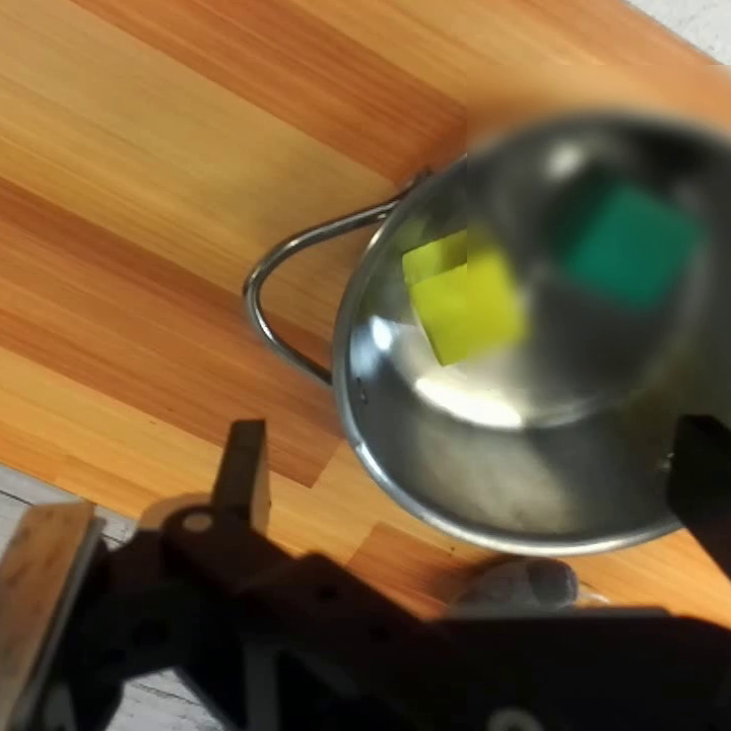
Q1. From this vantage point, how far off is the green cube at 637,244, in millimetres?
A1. 226

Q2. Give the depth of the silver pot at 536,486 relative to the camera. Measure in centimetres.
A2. 22.8

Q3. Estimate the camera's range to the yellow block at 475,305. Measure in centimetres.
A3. 22.3

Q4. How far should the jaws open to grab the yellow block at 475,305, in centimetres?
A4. 3.1

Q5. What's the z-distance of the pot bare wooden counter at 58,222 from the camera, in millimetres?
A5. 251

